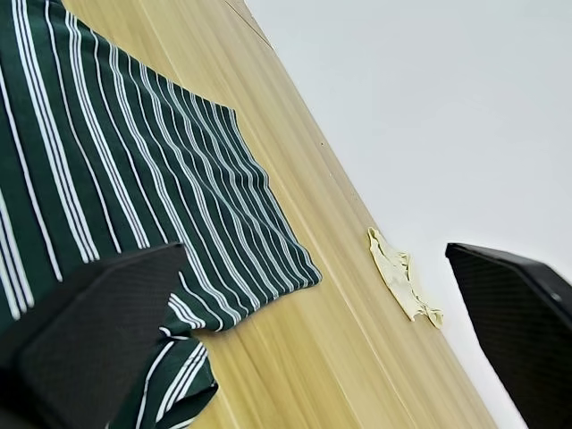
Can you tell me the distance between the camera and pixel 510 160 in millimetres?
609

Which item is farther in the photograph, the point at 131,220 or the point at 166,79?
the point at 166,79

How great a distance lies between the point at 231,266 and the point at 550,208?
0.709m

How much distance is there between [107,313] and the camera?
0.059m

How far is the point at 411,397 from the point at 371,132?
0.608 m

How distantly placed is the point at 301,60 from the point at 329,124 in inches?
8.10

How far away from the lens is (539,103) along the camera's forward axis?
0.587 m

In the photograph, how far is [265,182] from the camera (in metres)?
0.397

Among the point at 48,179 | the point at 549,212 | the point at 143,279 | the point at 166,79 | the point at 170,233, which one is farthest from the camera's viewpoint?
the point at 549,212

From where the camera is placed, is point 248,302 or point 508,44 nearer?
point 248,302

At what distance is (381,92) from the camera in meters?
0.708

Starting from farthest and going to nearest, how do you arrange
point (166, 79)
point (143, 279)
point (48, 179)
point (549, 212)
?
point (549, 212) → point (166, 79) → point (48, 179) → point (143, 279)

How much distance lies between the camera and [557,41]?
0.560 metres

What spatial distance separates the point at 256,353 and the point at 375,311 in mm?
296

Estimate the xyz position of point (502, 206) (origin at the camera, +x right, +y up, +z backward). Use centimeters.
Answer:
(48.5, 5.3, -62.7)

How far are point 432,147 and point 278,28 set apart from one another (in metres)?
0.562

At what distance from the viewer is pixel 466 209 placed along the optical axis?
65.6cm

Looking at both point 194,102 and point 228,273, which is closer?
point 228,273

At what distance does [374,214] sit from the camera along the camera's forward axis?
74.3 centimetres

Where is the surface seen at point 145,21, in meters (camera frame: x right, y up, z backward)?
(-0.201, 0.283, -0.367)

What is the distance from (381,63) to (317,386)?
2.469ft

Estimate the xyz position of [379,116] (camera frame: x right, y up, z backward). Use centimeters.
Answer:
(22.9, 29.9, -71.9)

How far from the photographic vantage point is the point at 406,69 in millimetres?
678
